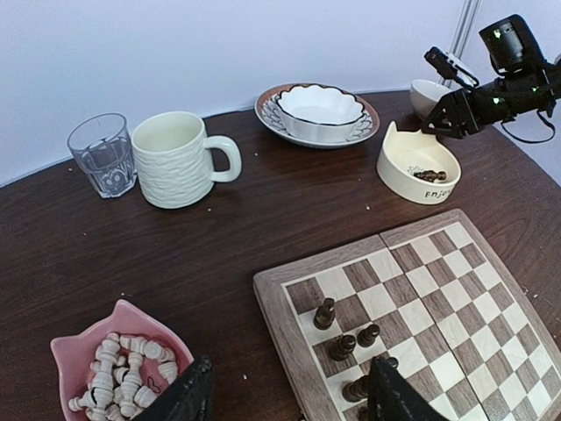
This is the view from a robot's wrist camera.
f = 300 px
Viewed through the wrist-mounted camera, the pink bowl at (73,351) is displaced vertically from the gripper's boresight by 9.1 centimeters down.
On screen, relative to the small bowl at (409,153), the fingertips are lower.
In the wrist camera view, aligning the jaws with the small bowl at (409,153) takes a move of 19.2 centimeters right and 0.1 centimeters up.
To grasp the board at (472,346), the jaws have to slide right.
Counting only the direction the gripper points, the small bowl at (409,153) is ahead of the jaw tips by 38.7 centimeters.
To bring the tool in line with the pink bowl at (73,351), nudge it left.
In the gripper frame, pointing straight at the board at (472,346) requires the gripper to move down.
